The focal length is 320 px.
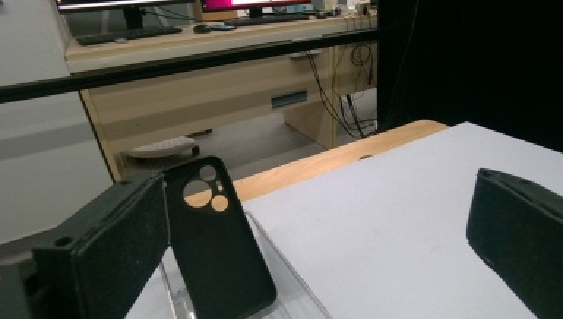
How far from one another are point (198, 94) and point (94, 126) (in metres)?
0.44

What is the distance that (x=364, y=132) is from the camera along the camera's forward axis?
2.01m

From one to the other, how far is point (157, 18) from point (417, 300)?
2.04 m

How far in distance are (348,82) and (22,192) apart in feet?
5.19

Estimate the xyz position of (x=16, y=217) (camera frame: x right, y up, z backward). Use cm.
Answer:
(-104.6, -22.9, -124.7)

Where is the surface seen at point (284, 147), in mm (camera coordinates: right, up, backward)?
(19, 77, -1986)

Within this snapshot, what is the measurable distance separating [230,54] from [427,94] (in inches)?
35.92

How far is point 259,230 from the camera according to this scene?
0.33 meters

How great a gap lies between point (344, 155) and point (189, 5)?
1588mm

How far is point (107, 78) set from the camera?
955 millimetres

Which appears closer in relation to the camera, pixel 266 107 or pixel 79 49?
pixel 79 49

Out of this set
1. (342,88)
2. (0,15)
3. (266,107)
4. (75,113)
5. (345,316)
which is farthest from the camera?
(342,88)

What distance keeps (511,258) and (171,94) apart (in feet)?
4.70

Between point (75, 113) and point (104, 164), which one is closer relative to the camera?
point (75, 113)

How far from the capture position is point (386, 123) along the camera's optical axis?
5.127ft

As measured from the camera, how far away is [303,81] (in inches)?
64.73

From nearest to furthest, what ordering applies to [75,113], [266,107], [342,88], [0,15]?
[0,15] < [75,113] < [266,107] < [342,88]

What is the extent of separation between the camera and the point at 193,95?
1.42 m

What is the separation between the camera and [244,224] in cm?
33.3

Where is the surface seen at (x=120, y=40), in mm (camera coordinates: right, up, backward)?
(-678, 503, -1337)

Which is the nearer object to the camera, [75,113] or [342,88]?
[75,113]

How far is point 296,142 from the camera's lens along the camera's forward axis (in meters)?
2.03

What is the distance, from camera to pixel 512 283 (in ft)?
0.25
